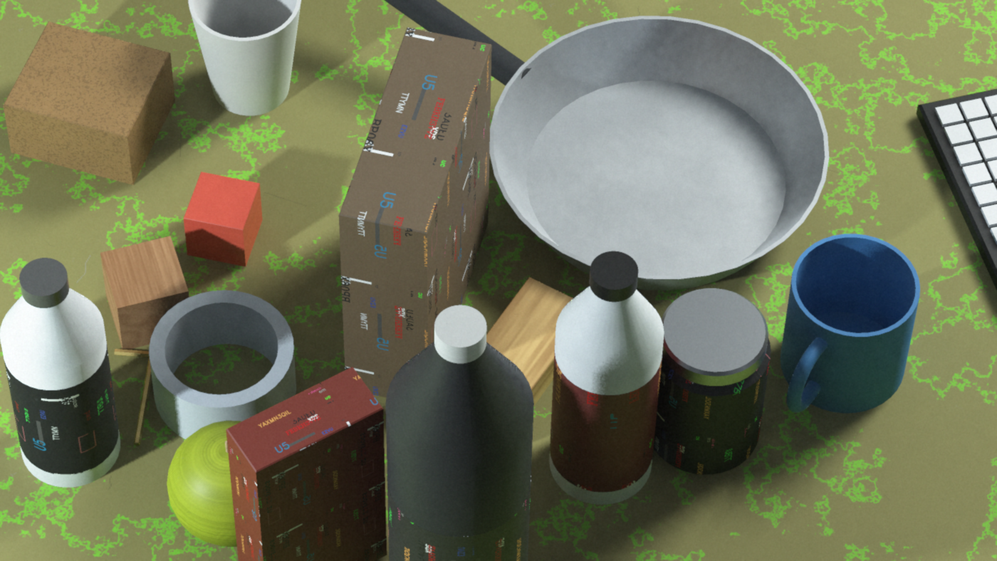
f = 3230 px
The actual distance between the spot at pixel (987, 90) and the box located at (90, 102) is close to sixty-five centimetres.
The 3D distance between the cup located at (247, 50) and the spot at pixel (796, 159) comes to forty centimetres.
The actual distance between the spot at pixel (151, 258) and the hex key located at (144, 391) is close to nine centimetres.
